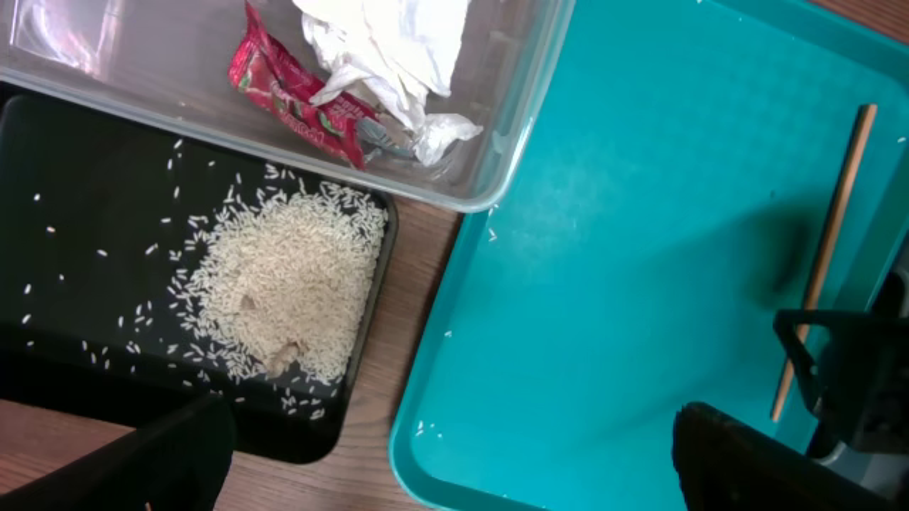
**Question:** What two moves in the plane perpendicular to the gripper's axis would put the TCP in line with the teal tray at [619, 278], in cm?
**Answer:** right 11.7 / down 8.8

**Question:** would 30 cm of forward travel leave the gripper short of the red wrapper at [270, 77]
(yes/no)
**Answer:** no

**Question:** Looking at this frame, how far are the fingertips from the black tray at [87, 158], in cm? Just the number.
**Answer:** 32.5

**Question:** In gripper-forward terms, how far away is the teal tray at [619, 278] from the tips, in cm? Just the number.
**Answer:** 22.1

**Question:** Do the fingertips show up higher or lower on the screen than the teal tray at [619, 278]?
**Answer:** lower

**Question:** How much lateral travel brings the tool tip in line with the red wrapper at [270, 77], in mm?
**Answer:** left 103

